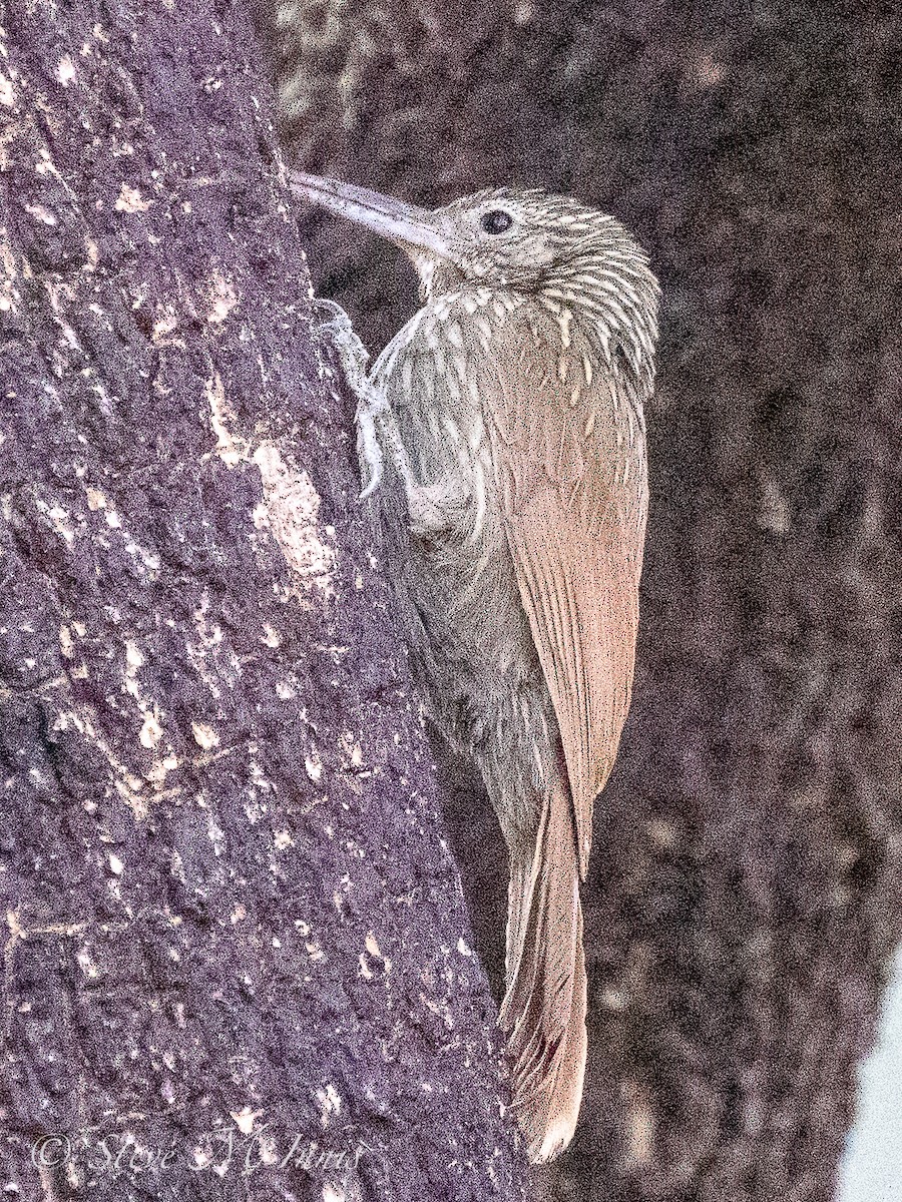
From the look of it, the bird seen at (521, 553) is 15.0 inches from the camera.
The estimated width of the bird seen at (521, 553) is 2.0 inches.
